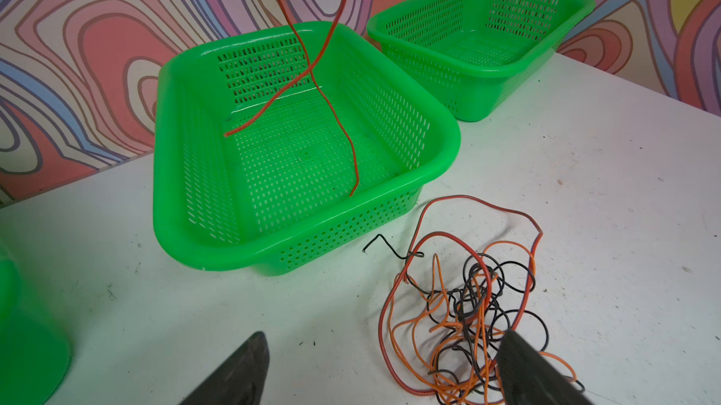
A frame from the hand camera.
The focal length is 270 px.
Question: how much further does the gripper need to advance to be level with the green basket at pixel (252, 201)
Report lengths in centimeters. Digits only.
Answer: 22.8

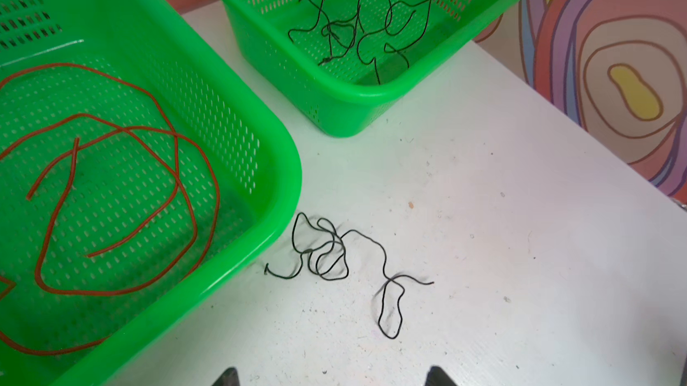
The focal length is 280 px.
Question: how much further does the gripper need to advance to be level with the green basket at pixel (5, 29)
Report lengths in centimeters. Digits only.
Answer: 26.5

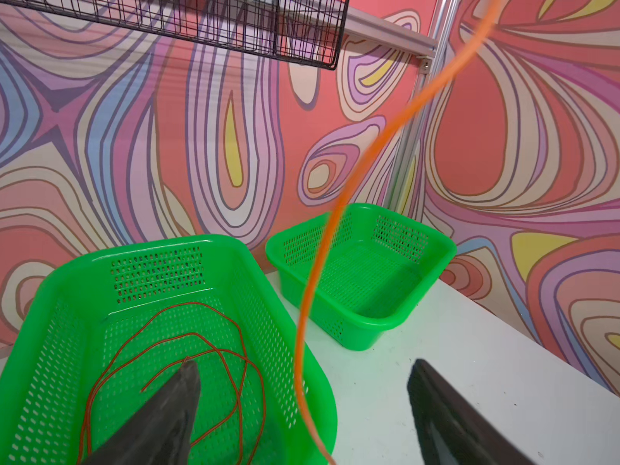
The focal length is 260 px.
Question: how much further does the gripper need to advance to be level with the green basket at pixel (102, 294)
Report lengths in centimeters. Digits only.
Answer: 24.4

